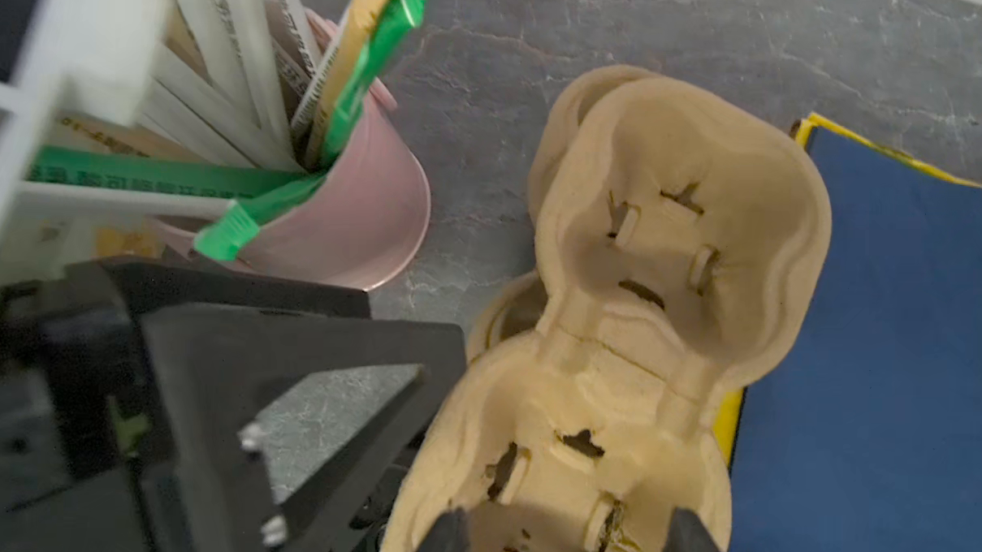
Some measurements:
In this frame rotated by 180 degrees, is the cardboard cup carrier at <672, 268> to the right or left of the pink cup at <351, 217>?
Left
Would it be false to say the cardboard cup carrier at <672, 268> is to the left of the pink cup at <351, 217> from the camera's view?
Yes
